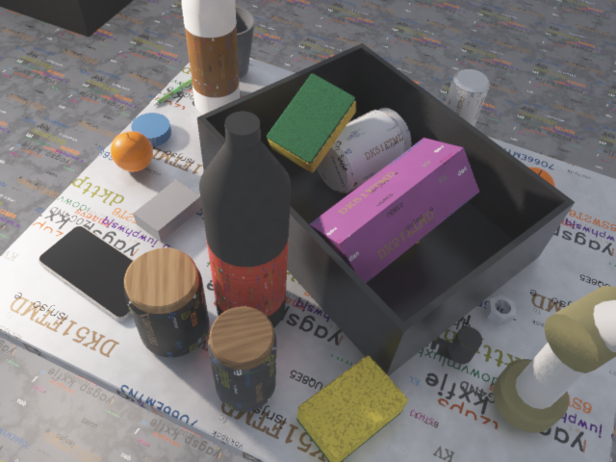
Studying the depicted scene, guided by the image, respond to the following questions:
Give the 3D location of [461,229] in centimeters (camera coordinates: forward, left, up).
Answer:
(82.7, -22.2, 0.2)

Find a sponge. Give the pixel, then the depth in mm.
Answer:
[312, 122], 763 mm

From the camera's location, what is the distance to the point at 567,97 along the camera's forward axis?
242.4cm

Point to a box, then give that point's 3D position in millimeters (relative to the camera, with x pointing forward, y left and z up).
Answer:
(397, 206), at (667, -105, 29)

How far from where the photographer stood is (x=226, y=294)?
64.0 cm

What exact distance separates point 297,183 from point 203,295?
0.921 feet

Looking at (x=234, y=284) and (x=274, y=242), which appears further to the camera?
(x=234, y=284)

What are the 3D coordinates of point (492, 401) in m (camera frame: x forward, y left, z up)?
(0.675, -0.218, -0.202)

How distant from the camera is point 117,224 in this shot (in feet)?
2.631

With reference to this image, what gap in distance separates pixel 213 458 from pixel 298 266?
931mm

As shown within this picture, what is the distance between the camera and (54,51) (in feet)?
7.940

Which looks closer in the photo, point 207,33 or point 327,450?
point 327,450

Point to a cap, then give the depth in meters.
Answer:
(153,127), 0.898 meters

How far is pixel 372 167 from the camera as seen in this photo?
2.676 feet

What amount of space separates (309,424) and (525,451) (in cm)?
24.7

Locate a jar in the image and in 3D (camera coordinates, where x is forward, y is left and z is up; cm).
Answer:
(243, 358), at (55.5, 6.2, -12.4)

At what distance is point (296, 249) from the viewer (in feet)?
2.333

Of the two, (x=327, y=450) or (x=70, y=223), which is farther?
(x=70, y=223)

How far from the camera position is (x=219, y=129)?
80.1cm

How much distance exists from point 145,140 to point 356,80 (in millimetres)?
350

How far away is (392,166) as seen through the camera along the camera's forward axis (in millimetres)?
729
